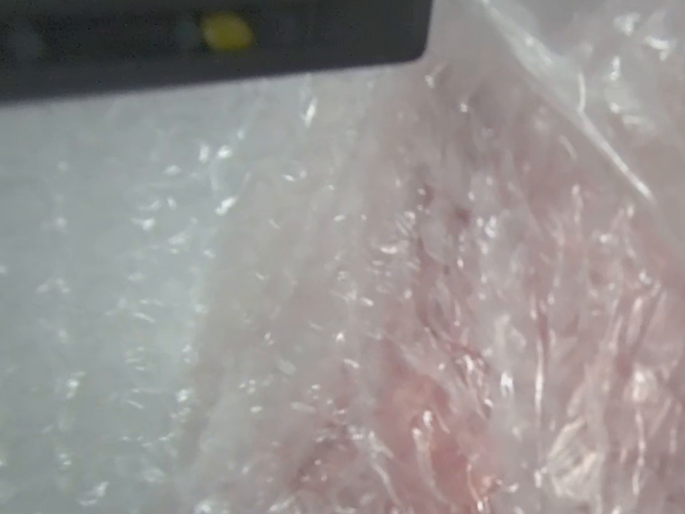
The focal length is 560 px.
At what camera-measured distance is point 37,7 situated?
0.238ft

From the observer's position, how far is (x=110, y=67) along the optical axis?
0.245 feet

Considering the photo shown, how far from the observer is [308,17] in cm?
8.1

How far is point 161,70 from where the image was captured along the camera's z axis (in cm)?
7.6

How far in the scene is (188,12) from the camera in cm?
7.8
